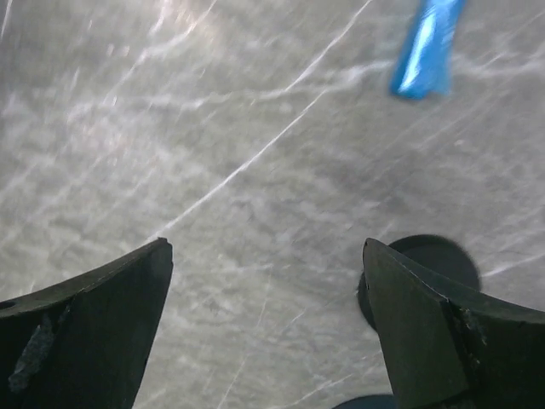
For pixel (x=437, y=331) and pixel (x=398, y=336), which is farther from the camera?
Pixel (x=398, y=336) is more distant.
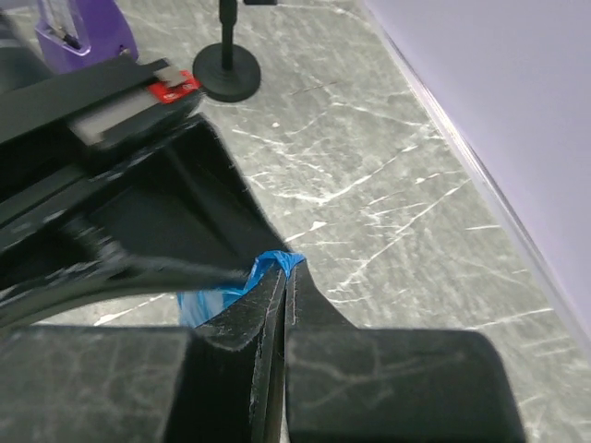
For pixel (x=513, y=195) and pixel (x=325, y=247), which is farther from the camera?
Pixel (x=513, y=195) is more distant.
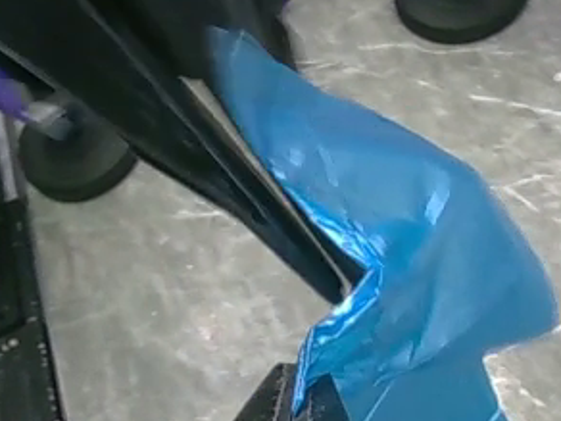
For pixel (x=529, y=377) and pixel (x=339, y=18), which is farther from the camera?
Pixel (x=339, y=18) is more distant.
